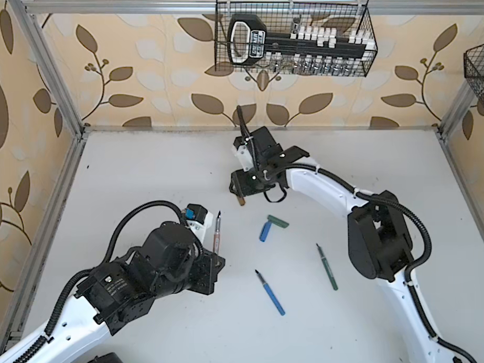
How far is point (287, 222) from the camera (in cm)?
100.3
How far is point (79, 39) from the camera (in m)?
1.025
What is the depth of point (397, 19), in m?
0.978
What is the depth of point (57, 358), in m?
0.456
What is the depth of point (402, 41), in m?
1.023
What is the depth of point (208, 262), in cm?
64.1
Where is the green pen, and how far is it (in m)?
(335, 287), 0.899 m
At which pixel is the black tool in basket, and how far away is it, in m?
(249, 40), 0.846 m
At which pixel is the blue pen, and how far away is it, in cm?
(271, 293), 88.9 cm
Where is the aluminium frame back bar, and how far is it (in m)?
(30, 4), 0.930 m
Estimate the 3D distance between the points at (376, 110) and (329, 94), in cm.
16.3
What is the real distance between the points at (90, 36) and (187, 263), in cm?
72.9
